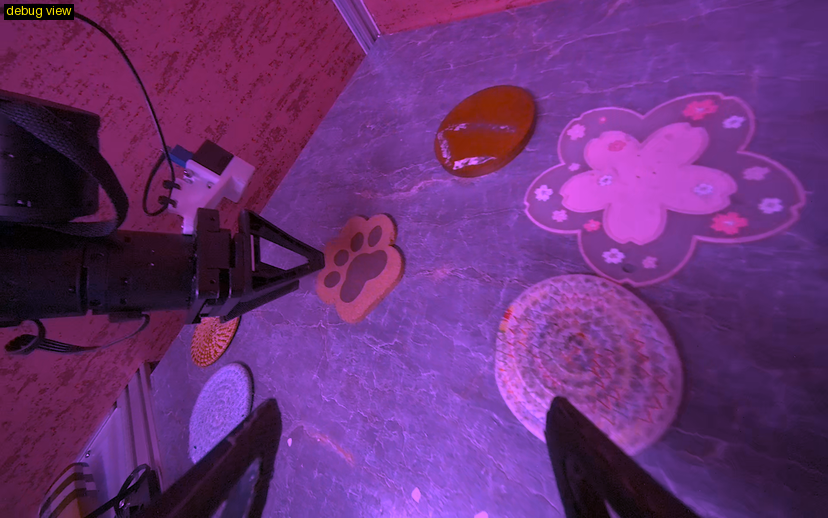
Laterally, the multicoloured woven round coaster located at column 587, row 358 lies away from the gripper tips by 12 centimeters to the right.
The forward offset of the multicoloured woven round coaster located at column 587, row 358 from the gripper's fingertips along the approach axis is 7 centimeters.
